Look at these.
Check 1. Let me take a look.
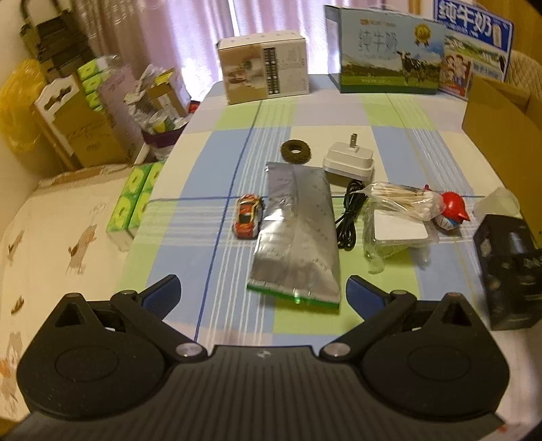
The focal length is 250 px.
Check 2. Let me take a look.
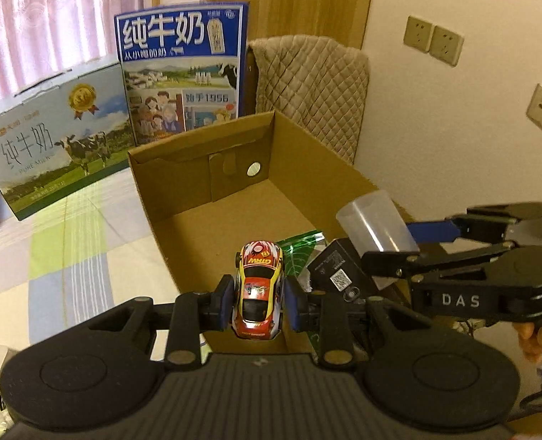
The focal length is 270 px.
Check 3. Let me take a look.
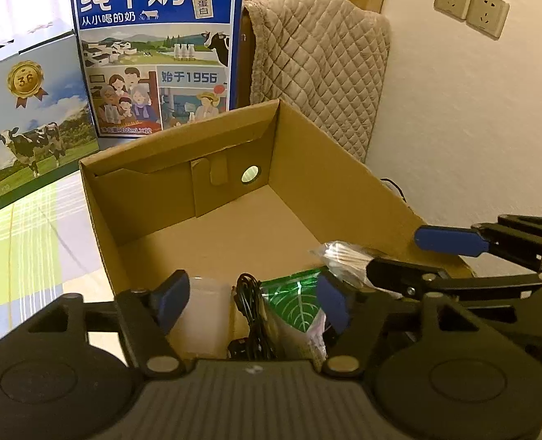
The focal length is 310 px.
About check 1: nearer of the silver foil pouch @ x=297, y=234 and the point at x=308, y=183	The silver foil pouch @ x=297, y=234.
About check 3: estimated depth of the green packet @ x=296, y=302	27.8 centimeters.
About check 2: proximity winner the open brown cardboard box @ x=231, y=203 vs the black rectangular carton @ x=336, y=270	The black rectangular carton.
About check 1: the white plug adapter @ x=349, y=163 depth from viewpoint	29.8 centimeters.
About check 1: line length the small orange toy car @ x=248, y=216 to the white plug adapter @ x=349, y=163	14.2 centimeters.
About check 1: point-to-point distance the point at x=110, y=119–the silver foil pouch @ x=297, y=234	99.0 centimeters.
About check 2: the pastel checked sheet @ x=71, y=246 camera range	31.8 centimeters.
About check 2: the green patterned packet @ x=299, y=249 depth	32.1 centimeters.
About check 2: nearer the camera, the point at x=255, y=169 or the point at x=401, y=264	The point at x=401, y=264.
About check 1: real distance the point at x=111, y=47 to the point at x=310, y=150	168.1 centimeters.
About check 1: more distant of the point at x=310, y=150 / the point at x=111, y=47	The point at x=111, y=47.
